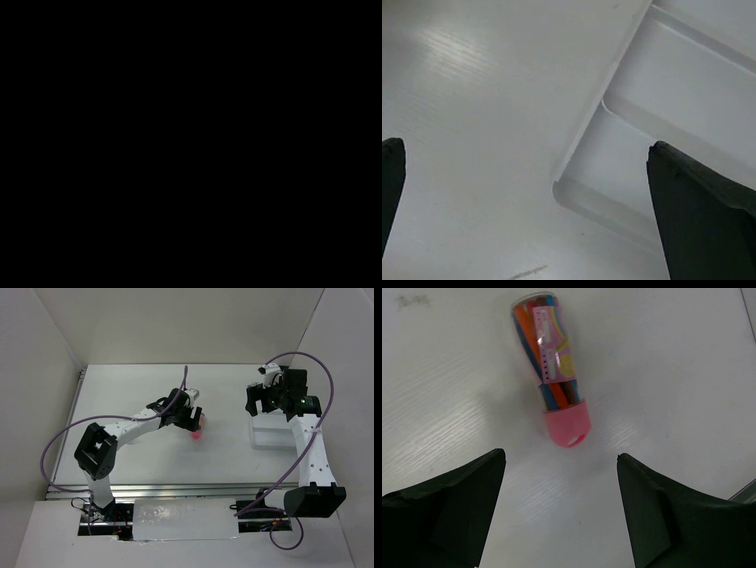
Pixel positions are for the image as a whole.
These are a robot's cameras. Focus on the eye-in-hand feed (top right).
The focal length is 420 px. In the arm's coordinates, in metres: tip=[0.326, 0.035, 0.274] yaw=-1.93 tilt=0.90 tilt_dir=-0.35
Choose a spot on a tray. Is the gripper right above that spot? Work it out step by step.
Tray: at (748, 87)
Spot straight below the gripper: (538, 123)
Gap right in the image ~ 0.200 m
Gap up in the image ~ 0.036 m
Image right, in the arm's axes = (cos(yaw), sin(yaw)) = (cos(-1.93), sin(-1.93)) = (-0.352, -0.936)
Image up, in the arm's axes = (-sin(yaw), cos(yaw)) = (0.936, -0.352)
Move = gap right * image right + gap up * image up = 0.200 * (-0.352, -0.936) + 0.036 * (0.936, -0.352) = (-0.037, -0.200) m
New position = tip + move = (0.326, 0.035) + (-0.037, -0.200) = (0.289, -0.165) m
Length of the move = sqrt((-0.037)**2 + (-0.200)**2) = 0.203 m
Lined up (within 0.02 m)? 0.203 >= 0.02, so no
